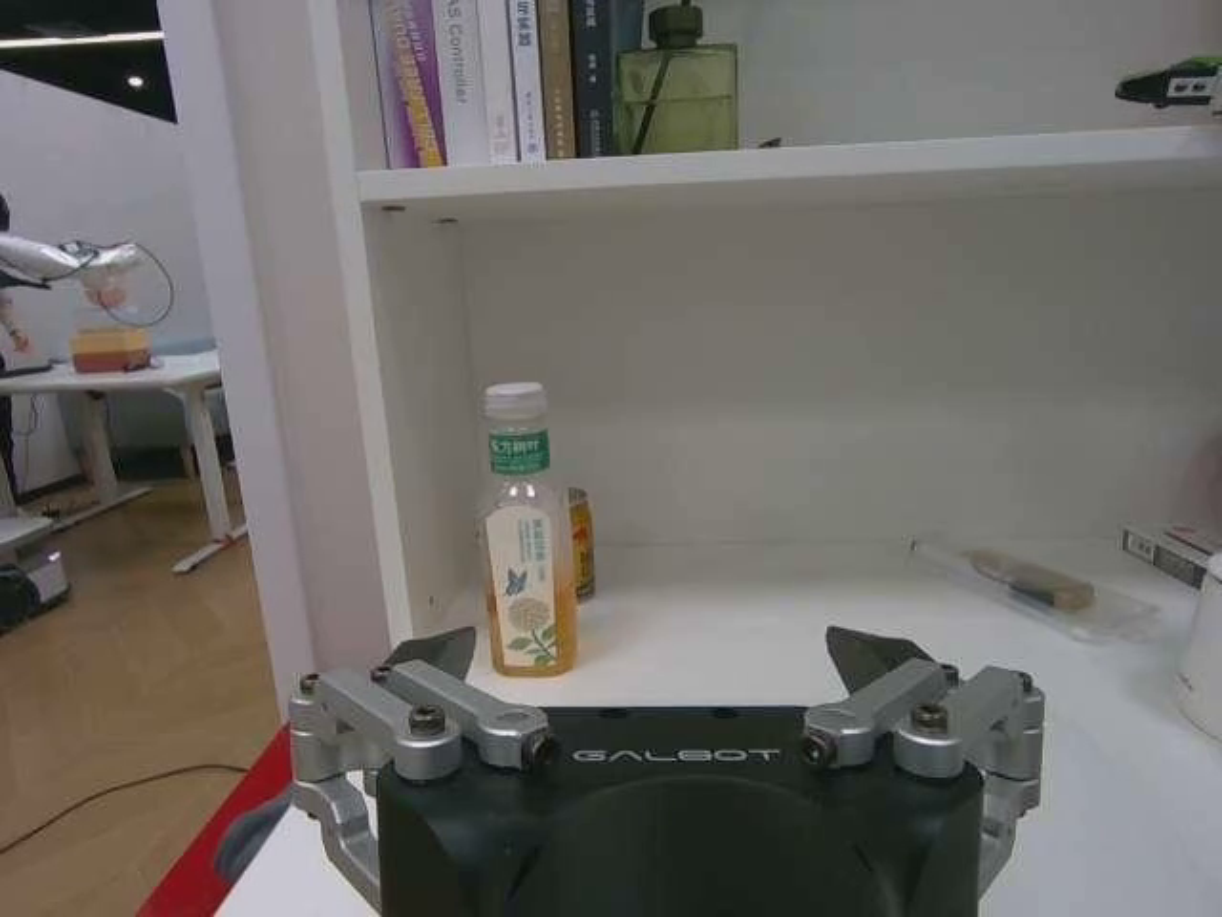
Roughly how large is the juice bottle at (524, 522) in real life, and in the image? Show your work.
Physical span ≈ 20.2 cm
Endpoints: (513, 385), (537, 674)
Span in pixels = √((537 − 513)² + (674 − 385)²) = 290 px
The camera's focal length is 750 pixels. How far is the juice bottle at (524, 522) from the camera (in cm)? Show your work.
Distance from the camera = focal length × physical span / span in pixels = 750 × 20.2 / 290 = 52.2 cm
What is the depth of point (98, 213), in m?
3.889
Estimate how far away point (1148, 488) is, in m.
0.734
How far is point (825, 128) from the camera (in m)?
0.670
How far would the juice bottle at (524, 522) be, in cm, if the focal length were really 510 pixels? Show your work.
Distance from the camera = focal length × physical span / span in pixels = 510 × 20.2 / 290 = 35.5 cm
